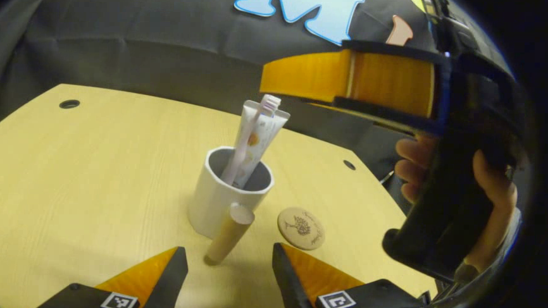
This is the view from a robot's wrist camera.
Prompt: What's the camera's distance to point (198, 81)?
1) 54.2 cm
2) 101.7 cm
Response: 1

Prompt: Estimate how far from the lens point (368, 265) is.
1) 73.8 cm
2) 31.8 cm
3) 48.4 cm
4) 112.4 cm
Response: 2

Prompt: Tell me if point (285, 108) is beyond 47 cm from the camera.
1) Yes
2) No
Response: 1

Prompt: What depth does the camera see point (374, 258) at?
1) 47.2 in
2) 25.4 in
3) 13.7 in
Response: 3

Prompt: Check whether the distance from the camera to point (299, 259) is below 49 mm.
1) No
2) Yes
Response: 1

